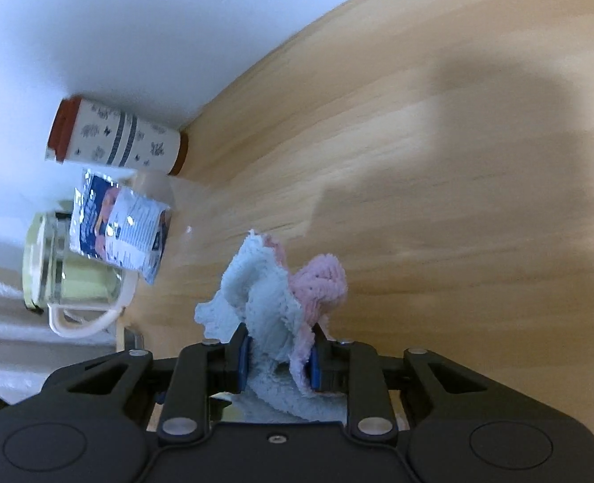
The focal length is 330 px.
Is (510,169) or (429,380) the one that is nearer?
(429,380)

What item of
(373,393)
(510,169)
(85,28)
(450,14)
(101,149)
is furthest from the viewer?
(101,149)

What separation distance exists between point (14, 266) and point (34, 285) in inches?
27.97

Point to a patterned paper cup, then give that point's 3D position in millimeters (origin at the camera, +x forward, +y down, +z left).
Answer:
(117, 138), at (358, -130, 221)

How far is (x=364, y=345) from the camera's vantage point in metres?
0.096

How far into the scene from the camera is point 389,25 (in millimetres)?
212

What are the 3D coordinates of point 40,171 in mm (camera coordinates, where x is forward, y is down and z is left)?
(512, -147, 510)

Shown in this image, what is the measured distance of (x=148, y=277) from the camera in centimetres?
45.7

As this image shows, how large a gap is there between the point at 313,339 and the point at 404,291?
0.097m

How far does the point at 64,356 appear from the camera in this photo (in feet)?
3.135

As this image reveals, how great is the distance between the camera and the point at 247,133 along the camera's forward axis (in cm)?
32.7

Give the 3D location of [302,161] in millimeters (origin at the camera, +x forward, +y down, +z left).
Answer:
(265, -65, -5)

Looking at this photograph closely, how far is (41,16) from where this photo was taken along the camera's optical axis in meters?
0.194

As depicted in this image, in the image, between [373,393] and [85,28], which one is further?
[85,28]

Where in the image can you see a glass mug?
[68, 276]

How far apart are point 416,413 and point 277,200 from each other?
23.0cm

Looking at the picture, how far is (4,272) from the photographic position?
826mm

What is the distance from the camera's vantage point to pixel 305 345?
112 mm

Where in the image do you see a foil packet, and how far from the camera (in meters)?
(122, 226), 0.415 meters

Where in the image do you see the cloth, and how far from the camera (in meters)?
(277,297), 0.123 meters

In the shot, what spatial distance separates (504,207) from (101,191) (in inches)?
18.20
